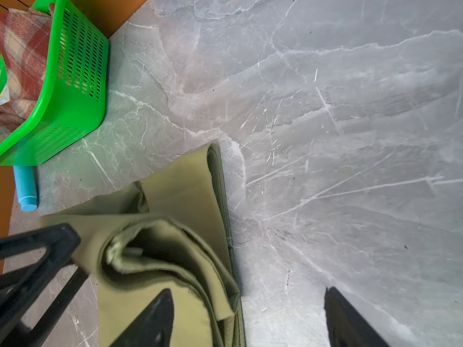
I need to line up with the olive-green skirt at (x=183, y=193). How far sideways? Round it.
Left by 7 cm.
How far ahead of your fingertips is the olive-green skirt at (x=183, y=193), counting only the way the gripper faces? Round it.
15 cm.
